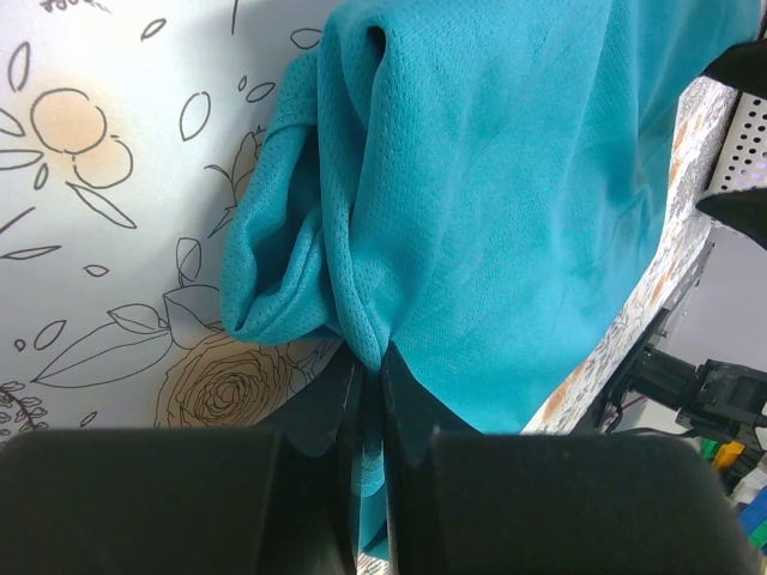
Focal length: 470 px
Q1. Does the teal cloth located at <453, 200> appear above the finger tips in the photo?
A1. Yes.

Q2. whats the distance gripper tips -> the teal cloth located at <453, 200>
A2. About 54 mm from the teal cloth located at <453, 200>.

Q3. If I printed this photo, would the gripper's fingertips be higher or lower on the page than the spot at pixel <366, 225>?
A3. In the photo, the gripper's fingertips appear lower than the spot at pixel <366, 225>.

